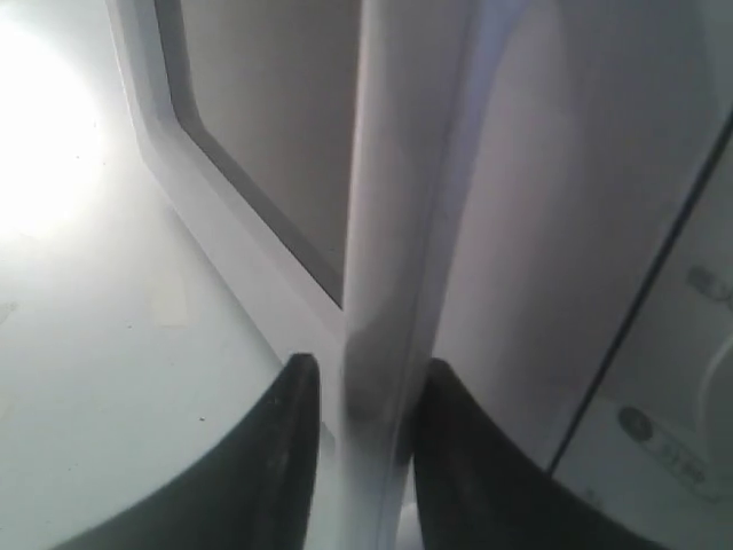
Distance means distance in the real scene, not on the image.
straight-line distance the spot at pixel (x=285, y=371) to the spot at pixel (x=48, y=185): 38.4 cm
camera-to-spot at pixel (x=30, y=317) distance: 31.2 cm
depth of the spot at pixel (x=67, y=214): 38.9 cm
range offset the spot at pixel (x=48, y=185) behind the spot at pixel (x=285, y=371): 31.0 cm
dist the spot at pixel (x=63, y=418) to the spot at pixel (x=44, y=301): 8.8 cm
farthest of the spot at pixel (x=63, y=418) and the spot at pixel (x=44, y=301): the spot at pixel (x=44, y=301)
